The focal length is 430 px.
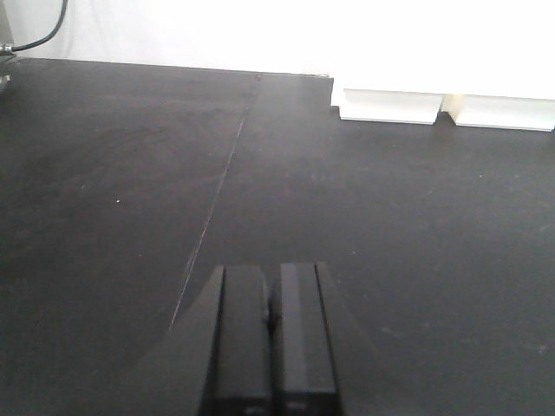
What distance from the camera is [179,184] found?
0.45 meters

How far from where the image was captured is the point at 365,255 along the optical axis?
1.193 feet

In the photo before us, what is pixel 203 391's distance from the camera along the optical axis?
0.07 metres

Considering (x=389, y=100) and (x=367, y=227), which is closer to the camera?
(x=367, y=227)

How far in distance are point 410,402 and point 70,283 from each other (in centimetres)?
31.5

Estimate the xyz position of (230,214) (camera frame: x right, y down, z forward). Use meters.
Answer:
(-0.036, 0.024, 0.406)

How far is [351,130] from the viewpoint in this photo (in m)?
0.58

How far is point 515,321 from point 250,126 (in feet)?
1.25

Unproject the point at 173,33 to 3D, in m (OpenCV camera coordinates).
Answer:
(-0.172, -0.281, 0.774)

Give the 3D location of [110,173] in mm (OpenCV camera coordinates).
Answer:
(-171, -17, 465)

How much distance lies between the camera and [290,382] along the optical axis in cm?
7.2

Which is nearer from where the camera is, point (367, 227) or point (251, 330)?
point (251, 330)

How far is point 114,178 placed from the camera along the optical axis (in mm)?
457

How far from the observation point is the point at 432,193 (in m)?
0.45

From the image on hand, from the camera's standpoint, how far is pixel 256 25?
753mm

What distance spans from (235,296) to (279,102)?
581mm

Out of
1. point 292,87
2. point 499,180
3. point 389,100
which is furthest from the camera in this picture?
point 292,87

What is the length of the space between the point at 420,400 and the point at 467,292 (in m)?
0.11

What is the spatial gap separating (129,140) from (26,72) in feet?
1.13

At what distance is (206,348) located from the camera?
78 millimetres

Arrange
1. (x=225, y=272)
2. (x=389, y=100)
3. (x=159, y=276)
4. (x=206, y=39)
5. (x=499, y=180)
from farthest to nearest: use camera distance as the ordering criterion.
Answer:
(x=206, y=39) → (x=389, y=100) → (x=499, y=180) → (x=159, y=276) → (x=225, y=272)

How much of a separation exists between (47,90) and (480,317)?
661 mm

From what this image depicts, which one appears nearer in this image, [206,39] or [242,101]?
[242,101]
